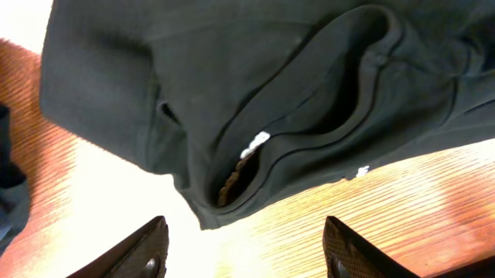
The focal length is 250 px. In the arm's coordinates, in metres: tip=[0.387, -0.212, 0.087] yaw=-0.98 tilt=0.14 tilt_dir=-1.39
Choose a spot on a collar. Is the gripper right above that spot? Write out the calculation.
Collar: at (309, 116)
Spot straight below the gripper: (232, 133)
Offset right in the picture ≈ 0.052 m
Offset up in the picture ≈ 0.008 m
Picture right, in the arm's axes = (cos(yaw), sin(yaw)) = (cos(-0.98), sin(-0.98)) = (0.557, -0.830)
Picture up, in the arm's axes = (-sin(yaw), cos(yaw)) = (0.830, 0.557)
Move = offset right × picture right + offset up × picture up = 0.052 × (0.557, -0.830) + 0.008 × (0.830, 0.557) = (0.036, -0.039) m
Target = tip + move = (0.387, -0.212) + (0.036, -0.039) = (0.423, -0.251) m
Length of the move = √(0.036² + (-0.039)²) = 0.053 m
Lined up (within 0.02 m)? 0.053 ≥ 0.02, so no
